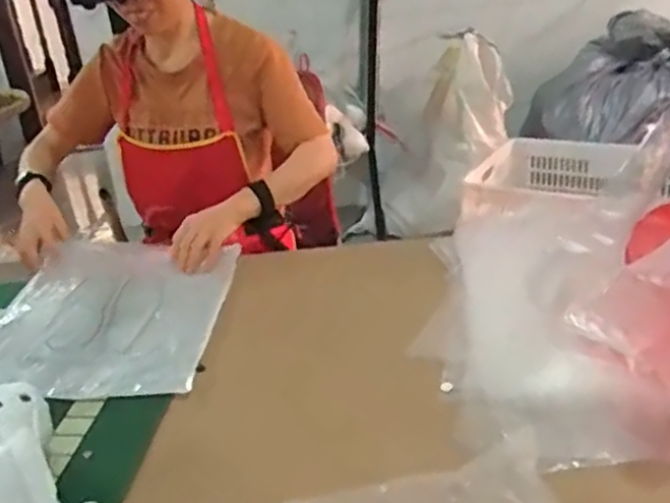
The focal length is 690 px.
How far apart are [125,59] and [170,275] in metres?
0.431

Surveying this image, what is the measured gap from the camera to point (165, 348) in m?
0.877

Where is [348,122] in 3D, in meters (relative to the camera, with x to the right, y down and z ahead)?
(0.043, -0.423, 2.281)

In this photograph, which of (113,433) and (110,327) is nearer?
(113,433)

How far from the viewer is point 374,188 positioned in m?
2.393

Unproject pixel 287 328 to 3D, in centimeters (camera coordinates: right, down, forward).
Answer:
(-6.1, 9.7, 87.7)

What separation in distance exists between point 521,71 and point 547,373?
192.7 cm

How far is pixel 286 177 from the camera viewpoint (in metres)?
1.151

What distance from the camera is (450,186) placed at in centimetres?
228.5

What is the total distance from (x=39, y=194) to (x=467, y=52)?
4.683 ft

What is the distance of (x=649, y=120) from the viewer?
2.055 m

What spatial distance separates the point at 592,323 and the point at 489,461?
5.97 inches

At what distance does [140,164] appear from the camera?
126.1 centimetres

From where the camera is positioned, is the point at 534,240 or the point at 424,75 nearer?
the point at 534,240

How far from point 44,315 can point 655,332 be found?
29.87 inches

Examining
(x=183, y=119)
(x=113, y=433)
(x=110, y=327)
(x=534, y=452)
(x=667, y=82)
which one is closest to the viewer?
(x=534, y=452)

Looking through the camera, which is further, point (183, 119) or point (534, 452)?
point (183, 119)

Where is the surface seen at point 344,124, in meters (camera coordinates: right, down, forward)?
(0.029, -0.416, 2.278)

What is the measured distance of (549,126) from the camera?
88.03 inches

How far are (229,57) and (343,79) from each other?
1.412 metres

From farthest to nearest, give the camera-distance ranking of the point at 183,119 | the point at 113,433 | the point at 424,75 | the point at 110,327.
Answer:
the point at 424,75 → the point at 183,119 → the point at 110,327 → the point at 113,433

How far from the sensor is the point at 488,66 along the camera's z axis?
225.0 cm

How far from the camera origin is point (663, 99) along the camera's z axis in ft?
6.760
